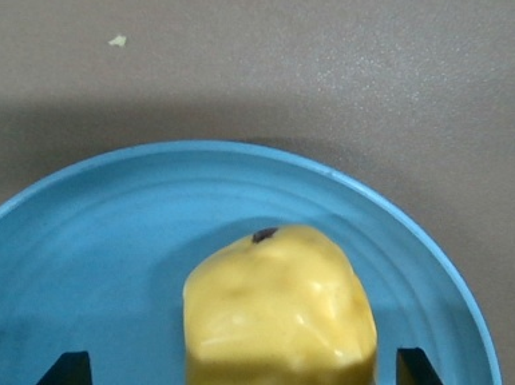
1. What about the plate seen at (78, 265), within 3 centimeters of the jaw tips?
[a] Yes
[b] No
[b] No
